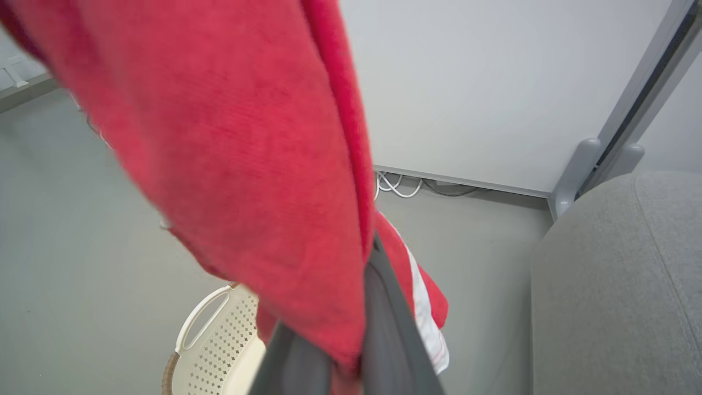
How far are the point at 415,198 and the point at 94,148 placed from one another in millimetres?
1382

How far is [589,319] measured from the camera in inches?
10.63

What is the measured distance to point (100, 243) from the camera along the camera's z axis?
29.48 inches

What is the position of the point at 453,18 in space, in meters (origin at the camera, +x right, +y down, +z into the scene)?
(0.195, -0.328, 0.488)

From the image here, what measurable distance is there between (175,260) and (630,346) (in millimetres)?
837

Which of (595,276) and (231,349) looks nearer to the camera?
(595,276)

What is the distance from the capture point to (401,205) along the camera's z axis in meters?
0.770

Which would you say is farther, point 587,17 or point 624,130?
point 624,130

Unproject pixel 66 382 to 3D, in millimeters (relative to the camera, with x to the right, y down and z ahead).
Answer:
(-571, 378, 493)

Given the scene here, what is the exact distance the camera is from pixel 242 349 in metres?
0.487

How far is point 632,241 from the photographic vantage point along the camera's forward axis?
268 millimetres

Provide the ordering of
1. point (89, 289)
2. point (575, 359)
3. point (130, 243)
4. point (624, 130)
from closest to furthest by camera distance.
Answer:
point (575, 359) < point (624, 130) < point (89, 289) < point (130, 243)

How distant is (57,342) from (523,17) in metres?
1.156

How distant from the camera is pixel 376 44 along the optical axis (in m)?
0.565

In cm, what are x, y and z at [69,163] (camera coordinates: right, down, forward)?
(-117.3, -13.2, 107.0)

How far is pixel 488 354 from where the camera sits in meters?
0.480

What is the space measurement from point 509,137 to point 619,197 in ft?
1.029

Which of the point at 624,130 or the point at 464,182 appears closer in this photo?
the point at 624,130

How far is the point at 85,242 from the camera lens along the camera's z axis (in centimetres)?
75.8

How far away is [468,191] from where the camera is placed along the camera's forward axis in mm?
780

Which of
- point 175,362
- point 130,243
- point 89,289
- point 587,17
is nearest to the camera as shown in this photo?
point 175,362

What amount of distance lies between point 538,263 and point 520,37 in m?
0.402

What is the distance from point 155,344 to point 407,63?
79.5 cm
